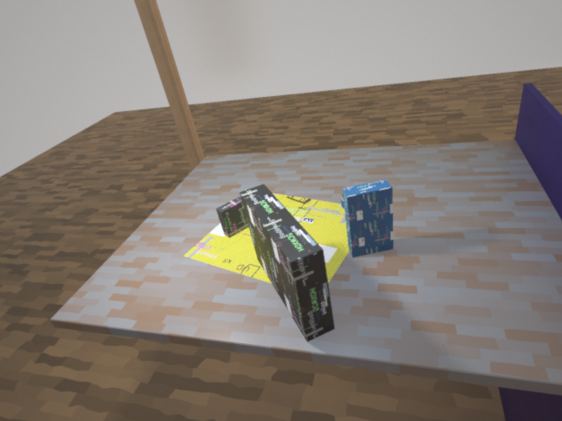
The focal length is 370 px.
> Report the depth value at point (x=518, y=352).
About 61.5 centimetres from the camera.
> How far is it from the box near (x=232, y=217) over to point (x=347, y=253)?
Around 32.7 centimetres, point to point.
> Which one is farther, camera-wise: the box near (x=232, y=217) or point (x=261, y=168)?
I think point (x=261, y=168).
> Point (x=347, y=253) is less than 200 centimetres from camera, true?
Yes.
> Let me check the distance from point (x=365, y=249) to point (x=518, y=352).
~35.2 centimetres
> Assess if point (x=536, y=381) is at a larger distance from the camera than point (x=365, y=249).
No.
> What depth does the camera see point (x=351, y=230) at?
It's about 83.9 centimetres away.
